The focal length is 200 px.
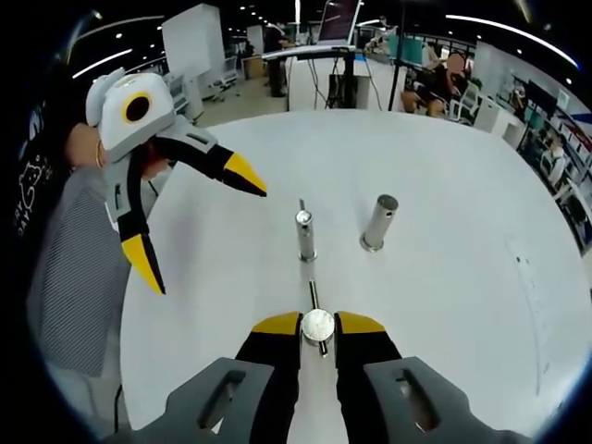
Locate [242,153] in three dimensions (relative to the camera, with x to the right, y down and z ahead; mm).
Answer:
(-118, -132, 325)

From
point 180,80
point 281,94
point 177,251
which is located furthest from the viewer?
point 281,94

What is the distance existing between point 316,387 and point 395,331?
0.086 metres

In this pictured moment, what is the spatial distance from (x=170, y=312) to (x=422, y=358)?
258mm

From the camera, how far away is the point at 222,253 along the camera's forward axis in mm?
203

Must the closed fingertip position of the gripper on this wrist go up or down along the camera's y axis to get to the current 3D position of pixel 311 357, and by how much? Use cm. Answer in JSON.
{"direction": "down", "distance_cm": 5.0}

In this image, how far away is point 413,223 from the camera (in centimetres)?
21.9

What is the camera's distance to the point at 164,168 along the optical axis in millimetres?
171

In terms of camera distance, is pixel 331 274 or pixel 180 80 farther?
pixel 180 80

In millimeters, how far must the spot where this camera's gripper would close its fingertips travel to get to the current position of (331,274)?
66

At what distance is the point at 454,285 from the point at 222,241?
0.271 metres

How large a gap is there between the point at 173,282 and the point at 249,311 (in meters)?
0.102

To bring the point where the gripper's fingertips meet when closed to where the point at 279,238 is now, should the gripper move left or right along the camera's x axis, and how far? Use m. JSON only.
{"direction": "left", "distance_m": 0.035}

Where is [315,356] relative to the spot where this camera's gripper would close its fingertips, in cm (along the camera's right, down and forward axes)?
(0.2, 4.9, 1.5)

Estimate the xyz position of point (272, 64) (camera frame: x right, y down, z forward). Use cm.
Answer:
(-60.0, -270.7, 241.9)

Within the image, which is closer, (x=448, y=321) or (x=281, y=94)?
(x=448, y=321)

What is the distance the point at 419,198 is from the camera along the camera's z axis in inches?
9.64

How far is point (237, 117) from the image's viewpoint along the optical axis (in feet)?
7.457

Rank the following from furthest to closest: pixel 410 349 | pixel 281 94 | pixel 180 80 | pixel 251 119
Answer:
1. pixel 281 94
2. pixel 180 80
3. pixel 251 119
4. pixel 410 349

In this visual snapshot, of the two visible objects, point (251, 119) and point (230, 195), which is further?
point (251, 119)

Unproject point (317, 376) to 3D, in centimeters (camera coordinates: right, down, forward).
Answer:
(0.8, 12.6, 12.9)

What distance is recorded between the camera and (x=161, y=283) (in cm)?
10.9

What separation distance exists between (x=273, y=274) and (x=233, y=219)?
0.300 ft

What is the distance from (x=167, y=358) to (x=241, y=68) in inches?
197.47

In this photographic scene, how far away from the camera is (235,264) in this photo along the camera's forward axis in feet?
0.643

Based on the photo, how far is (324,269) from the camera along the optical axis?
0.623 feet

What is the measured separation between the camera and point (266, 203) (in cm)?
24.6
